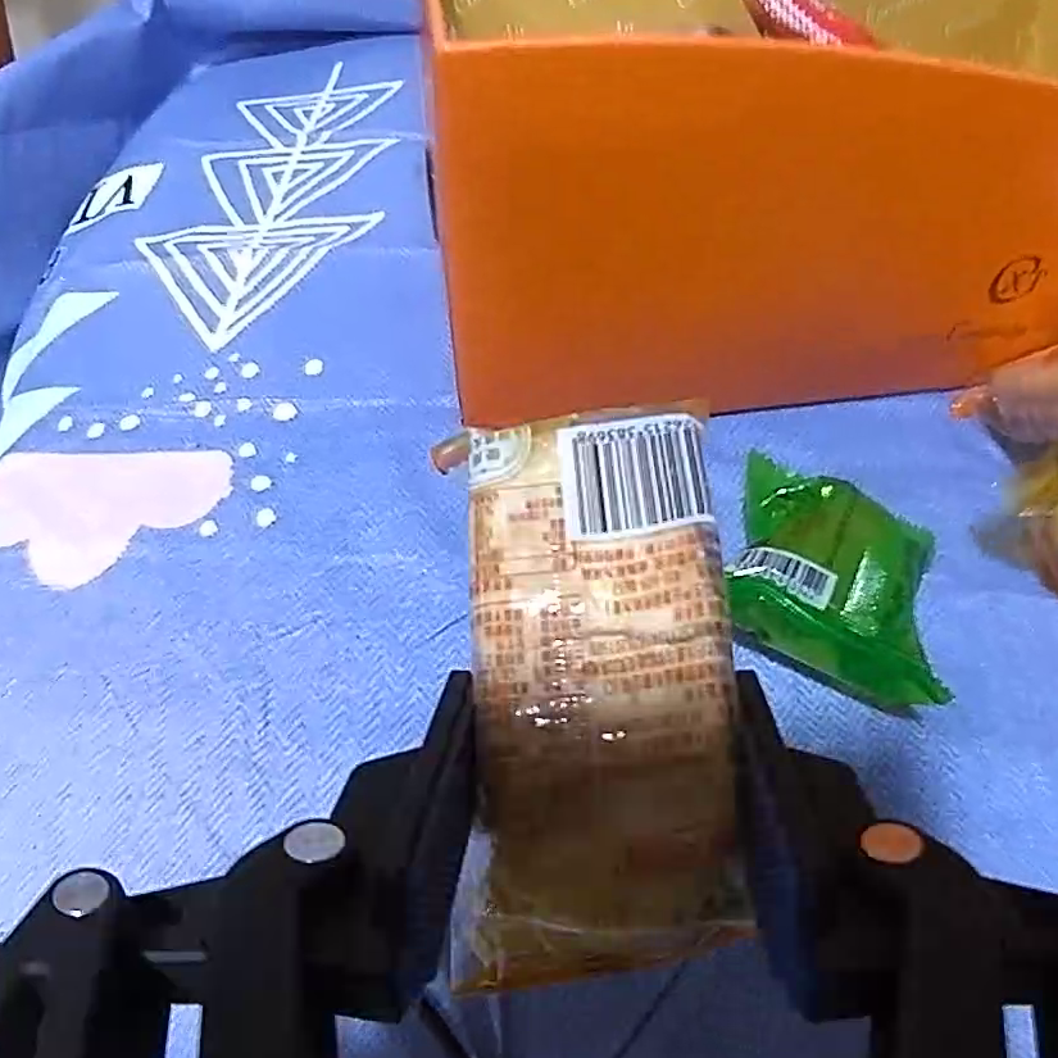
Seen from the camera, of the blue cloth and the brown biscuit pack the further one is the blue cloth.
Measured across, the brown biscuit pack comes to 3.7 cm.
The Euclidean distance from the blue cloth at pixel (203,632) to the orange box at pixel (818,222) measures 18.2 cm.
